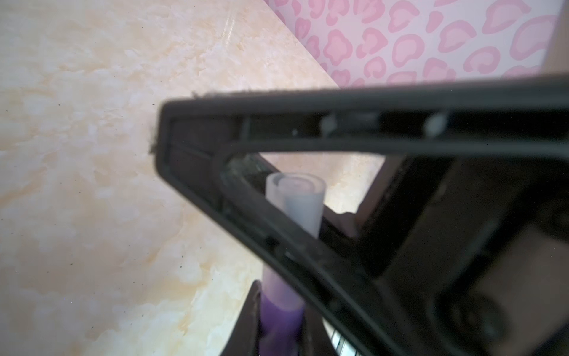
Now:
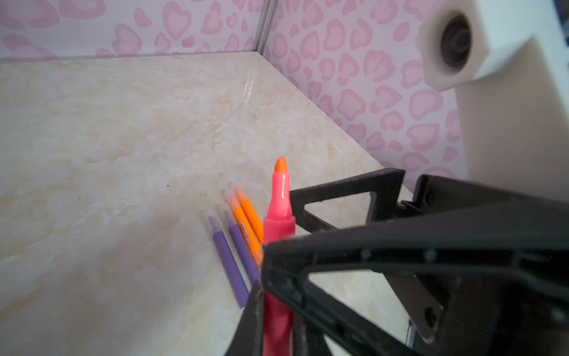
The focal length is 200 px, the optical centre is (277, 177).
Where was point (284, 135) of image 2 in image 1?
[270, 70]
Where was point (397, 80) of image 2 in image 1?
[385, 22]
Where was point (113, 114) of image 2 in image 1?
[82, 21]
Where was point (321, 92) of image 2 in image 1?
[309, 32]
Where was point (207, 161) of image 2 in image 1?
[192, 85]
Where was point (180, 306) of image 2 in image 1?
[176, 208]
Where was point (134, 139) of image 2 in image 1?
[111, 53]
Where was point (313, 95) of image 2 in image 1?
[300, 34]
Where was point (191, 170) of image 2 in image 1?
[176, 92]
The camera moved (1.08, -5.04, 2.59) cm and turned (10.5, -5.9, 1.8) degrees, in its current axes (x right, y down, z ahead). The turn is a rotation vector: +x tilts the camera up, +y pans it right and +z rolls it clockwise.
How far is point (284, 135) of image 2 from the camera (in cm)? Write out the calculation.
Match in image 1: (270, 70)
Lens distortion: small, but non-square pixels can throw off triangulation
Estimated depth ≈ 47.5 cm
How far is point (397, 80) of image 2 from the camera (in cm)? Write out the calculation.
Match in image 1: (385, 22)
Lens distortion: small, but non-square pixels can throw off triangulation
Estimated depth ≈ 52.0 cm
